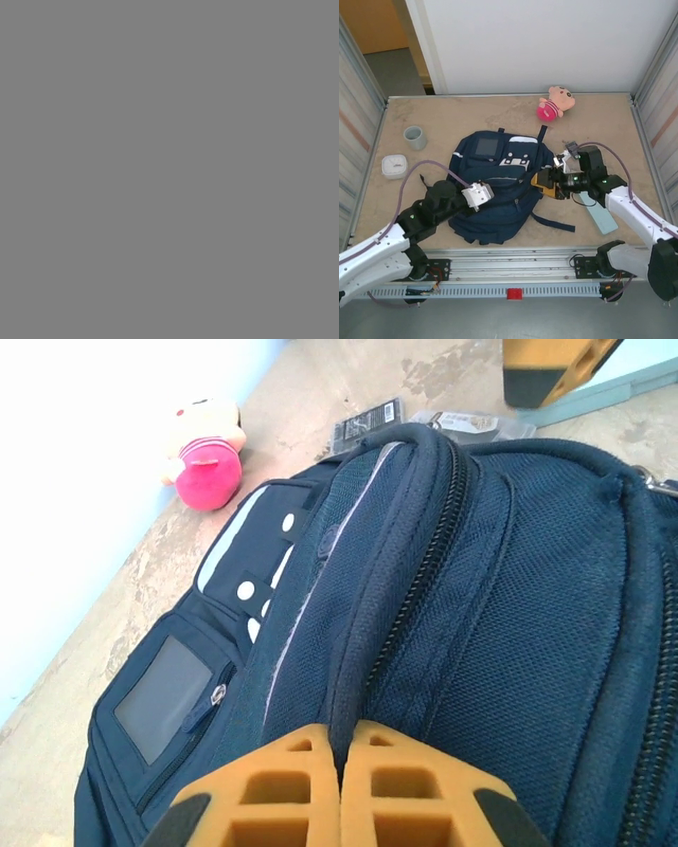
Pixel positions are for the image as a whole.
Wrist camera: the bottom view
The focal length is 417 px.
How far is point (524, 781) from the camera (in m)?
0.087
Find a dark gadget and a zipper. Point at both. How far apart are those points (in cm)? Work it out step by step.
Dark gadget: at (366, 423), depth ≈ 47.5 cm
Zipper: at (424, 573), depth ≈ 9.8 cm
Offset across the image ≈ 19.1 cm
Depth offset = 47.5 − 9.8 = 37.7 cm
Total distance = √(offset across the image² + depth offset²) = √(19.1² + 37.7²) = 42.3 cm
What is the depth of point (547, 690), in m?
0.091
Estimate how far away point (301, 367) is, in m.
0.682
